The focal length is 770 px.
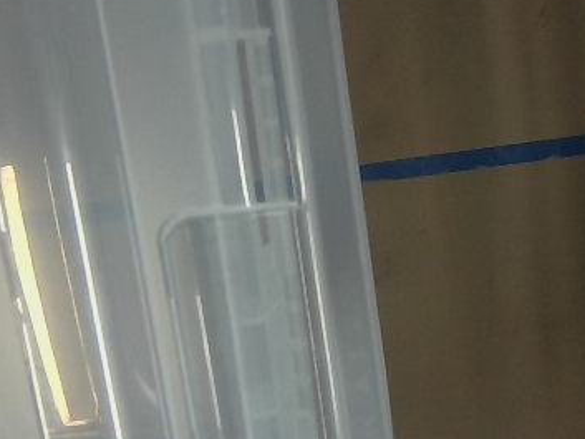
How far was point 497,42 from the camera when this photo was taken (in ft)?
1.209

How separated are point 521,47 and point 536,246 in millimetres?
101

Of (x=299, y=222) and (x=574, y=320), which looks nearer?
(x=299, y=222)

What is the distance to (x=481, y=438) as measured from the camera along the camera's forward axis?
415 millimetres

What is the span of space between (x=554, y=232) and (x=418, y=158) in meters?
0.080

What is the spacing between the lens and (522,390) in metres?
0.408

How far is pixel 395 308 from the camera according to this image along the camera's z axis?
0.402 metres

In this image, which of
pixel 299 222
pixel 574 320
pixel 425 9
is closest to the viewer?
pixel 299 222

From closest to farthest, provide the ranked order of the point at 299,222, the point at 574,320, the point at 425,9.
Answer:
the point at 299,222 < the point at 425,9 < the point at 574,320

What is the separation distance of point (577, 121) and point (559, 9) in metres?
0.056

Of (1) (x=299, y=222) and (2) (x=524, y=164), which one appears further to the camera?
(2) (x=524, y=164)

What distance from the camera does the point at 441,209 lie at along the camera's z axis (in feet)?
1.275

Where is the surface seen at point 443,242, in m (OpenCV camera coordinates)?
(0.077, 0.012, 0.392)

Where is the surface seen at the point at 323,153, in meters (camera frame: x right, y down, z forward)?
(0.008, -0.018, 0.204)

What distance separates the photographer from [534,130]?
0.377 metres

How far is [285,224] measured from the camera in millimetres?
211

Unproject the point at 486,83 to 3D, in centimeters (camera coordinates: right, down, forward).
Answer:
(9.6, -6.7, 37.3)

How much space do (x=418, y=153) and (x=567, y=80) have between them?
8.2 cm

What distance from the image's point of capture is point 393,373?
1.348 feet

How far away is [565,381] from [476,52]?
0.181m

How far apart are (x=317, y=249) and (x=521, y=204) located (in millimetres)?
208

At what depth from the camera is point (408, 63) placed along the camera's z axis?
37.3cm
